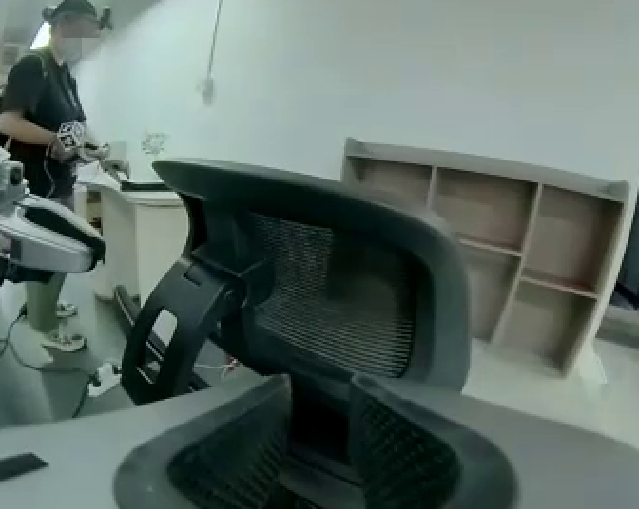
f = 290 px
Between the spot at pixel (97,209) and the spot at pixel (394,92), the lens is nearest to the spot at pixel (394,92).
Depth comparison of the spot at pixel (375,181) and the spot at pixel (208,116): the farther is the spot at pixel (208,116).
In this image, the depth of the spot at pixel (445,6) is roughly 80 cm.
Relative to the camera, the spot at pixel (461,225) sits at a depth of 92 cm.
The spot at pixel (375,181) and the spot at pixel (461,225) are 35 cm apart.
In this image, the depth of the spot at pixel (118,255) is roughly 158 cm.
